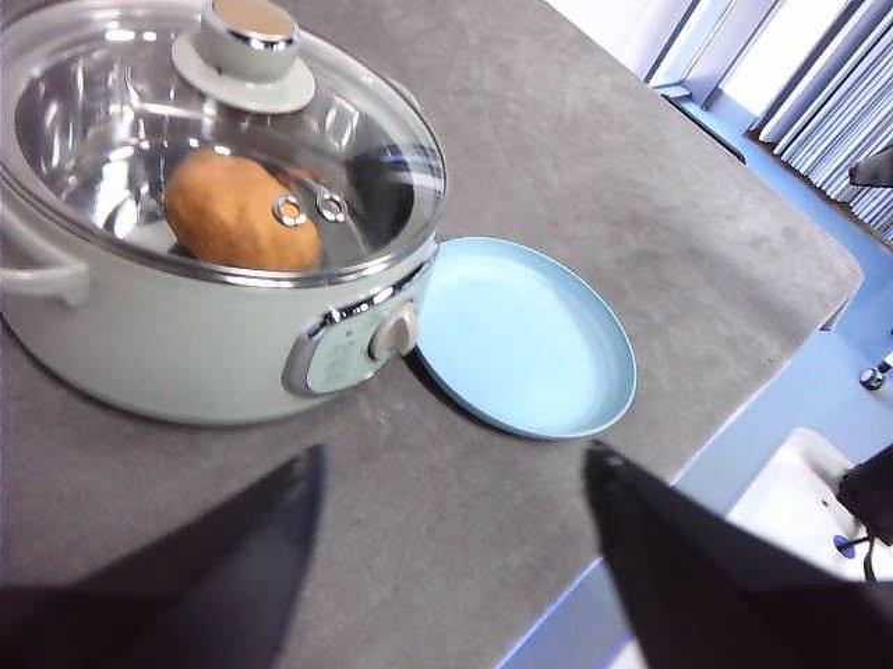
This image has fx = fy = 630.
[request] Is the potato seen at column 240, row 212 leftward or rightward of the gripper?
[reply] The side of the gripper that the potato seen at column 240, row 212 is on is the left.
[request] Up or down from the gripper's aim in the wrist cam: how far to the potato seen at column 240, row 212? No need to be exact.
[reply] The gripper's vertical error to the potato seen at column 240, row 212, expressed in its own frame, is 0.01 m up.
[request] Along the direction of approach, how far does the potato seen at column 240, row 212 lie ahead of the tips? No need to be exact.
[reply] Ignoring sideways offset, the potato seen at column 240, row 212 is ahead of the fingertips along the gripper's axis by 0.24 m.
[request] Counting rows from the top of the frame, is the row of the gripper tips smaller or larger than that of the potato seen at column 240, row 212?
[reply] The row number is larger for the gripper tips.
